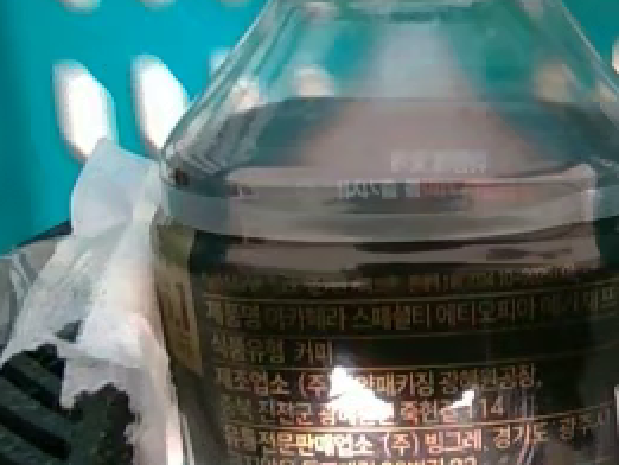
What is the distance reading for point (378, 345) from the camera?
0.299ft

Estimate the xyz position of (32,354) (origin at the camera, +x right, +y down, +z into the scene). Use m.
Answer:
(-0.027, 0.012, 0.101)

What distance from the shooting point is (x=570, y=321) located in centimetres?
9.0

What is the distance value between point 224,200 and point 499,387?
1.33 inches

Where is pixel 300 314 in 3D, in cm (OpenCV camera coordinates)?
(-0.1, 0.8, 9.2)

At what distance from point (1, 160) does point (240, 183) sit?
14.4 cm

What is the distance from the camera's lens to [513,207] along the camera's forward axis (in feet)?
0.294

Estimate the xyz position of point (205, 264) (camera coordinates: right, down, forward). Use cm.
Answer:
(-1.0, 0.3, 9.7)

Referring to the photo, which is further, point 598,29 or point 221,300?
point 598,29

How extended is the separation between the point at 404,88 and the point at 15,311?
48 millimetres

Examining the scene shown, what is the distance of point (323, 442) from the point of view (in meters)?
0.096

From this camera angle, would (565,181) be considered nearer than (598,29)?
Yes

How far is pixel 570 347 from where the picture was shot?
0.298 feet

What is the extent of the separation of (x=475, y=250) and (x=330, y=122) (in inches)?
0.80

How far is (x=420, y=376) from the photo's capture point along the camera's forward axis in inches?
3.59

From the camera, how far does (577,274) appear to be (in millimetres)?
89

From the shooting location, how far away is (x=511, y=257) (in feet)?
0.290

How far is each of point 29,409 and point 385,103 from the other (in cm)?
4.5

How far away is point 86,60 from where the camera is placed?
0.224m

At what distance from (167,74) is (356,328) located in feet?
0.468
